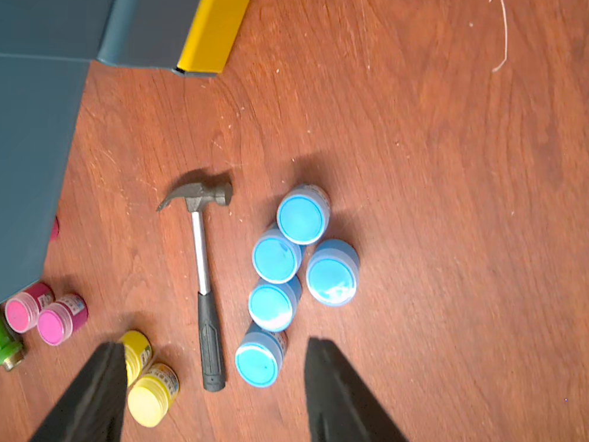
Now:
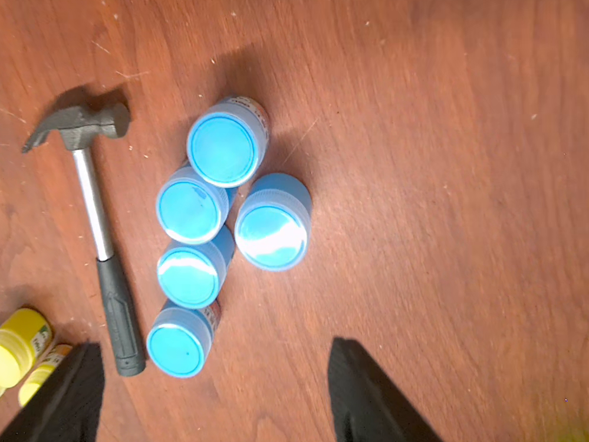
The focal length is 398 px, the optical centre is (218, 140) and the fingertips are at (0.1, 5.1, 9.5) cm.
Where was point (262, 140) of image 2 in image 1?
[327, 214]
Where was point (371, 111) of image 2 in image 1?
[401, 201]
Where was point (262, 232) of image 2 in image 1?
[325, 278]
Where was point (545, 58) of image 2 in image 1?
[516, 175]
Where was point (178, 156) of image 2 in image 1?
[264, 222]
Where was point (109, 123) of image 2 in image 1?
[221, 195]
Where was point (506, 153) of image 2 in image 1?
[496, 237]
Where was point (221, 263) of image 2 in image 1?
[294, 300]
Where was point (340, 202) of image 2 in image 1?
[380, 263]
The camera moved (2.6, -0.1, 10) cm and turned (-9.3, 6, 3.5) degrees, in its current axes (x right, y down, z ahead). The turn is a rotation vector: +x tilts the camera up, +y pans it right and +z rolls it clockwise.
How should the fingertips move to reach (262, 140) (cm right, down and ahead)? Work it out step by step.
Match in image 1: (327, 214)
Lens distortion: small
Corrected for the turn = (327, 214) rotated by (9.3, -6, -3.5) degrees = (284, 142)
Parallax in x = 284 - 262 = 22 px
Pixels from centre = 284 - 218 = 66 px
Depth = (focal length · move right - pixels from centre · move ahead) / parallax = (398 · 2.6 - 66 · 10) / 22 = (1034.8 - 660) / 22 = 374.8 / 22 = 17.0 cm
Right of the camera = (x - centre x) · depth / focal length = (262 - 218) · 17.0 / 398 = 1.9 cm
Down from the camera = (y - centre y) · depth / focal length = (140 - 140) · 17.0 / 398 = 0.0 cm
From the fingertips = (right, down, depth) - fingertips = (1.9, 0.0, 17.0) - (0.1, 5.1, 9.5) = (1.8, -5.1, 7.5) cm
Would the fingertips close on that exact spot? no
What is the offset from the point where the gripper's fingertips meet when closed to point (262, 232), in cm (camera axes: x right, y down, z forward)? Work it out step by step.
Match in image 1: (325, 278)
Lens distortion: small, but non-square pixels can throw off triangulation
Depth by eye ≈ 17.2 cm
Right of the camera ≈ 1.9 cm
Down from the camera ≈ 3.7 cm
From the fingertips = (right, down, depth) - fingertips = (1.9, 3.7, 17.2) - (0.1, 5.1, 9.5) = (1.8, -1.4, 7.7) cm
Would the fingertips close on that exact spot? no
